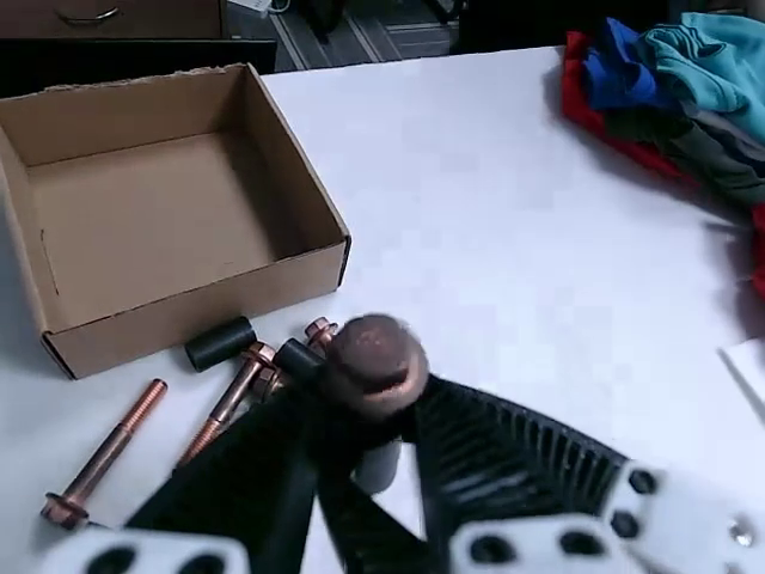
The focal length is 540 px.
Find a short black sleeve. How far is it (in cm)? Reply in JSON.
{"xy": [221, 342], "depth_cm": 28.2}
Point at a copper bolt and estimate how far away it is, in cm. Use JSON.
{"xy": [230, 401], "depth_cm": 27.4}
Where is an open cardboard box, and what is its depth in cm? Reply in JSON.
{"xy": [193, 305], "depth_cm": 26.5}
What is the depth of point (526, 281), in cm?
36.0
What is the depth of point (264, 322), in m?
0.31
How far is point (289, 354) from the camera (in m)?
0.29
